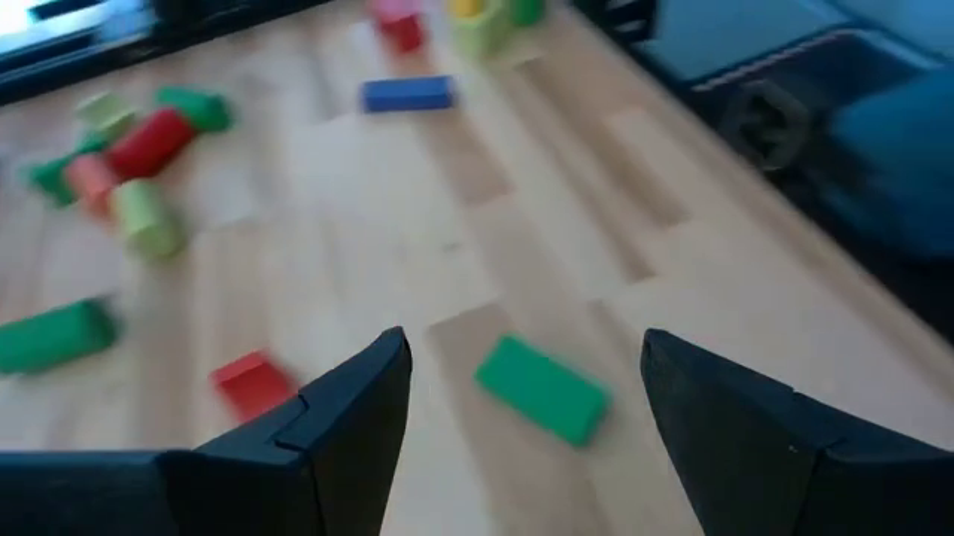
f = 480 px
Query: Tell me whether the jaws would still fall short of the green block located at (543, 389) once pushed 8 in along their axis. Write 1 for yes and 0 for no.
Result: 0
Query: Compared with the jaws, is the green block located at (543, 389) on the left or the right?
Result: Right!
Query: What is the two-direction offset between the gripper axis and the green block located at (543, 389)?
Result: 0.7 in right, 3.0 in down
